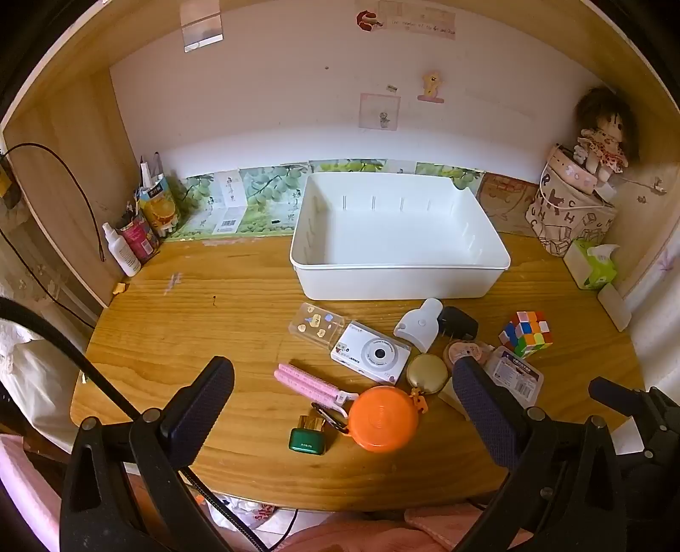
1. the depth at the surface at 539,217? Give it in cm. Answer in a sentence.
In this image, the depth of the surface at 539,217 is roughly 41.6 cm.
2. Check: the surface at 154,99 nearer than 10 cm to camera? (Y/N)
N
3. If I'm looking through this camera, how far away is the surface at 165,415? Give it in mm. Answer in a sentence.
The surface at 165,415 appears at a camera distance of 65 mm.
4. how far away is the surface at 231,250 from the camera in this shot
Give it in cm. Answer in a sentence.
The distance between the lens and the surface at 231,250 is 46.6 cm.
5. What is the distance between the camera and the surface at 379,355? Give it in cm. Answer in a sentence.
From where the picture was taken, the surface at 379,355 is about 31.0 cm away.
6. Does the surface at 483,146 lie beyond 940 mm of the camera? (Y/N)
N
